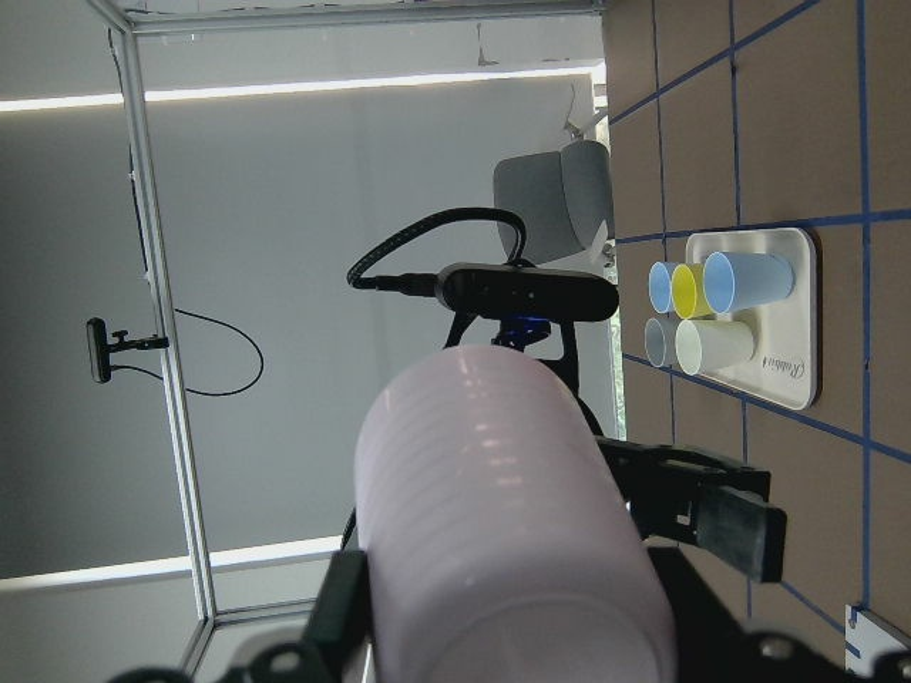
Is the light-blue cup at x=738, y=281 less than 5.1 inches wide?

Yes

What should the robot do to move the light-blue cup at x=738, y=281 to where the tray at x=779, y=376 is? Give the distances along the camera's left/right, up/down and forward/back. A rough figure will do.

3 inches to the right, 5 inches down, 3 inches forward

